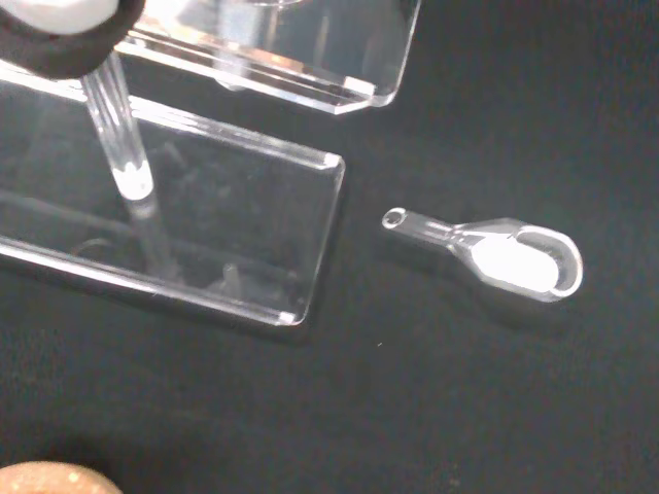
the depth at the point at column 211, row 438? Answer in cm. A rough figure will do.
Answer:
29 centimeters
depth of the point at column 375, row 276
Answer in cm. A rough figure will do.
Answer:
32 centimeters
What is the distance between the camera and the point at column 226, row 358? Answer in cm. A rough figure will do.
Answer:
30 centimeters
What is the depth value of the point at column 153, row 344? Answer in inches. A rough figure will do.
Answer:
12 inches
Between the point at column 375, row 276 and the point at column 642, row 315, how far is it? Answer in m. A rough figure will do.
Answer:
0.15 meters
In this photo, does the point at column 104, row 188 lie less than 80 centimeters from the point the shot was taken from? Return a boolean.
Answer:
True
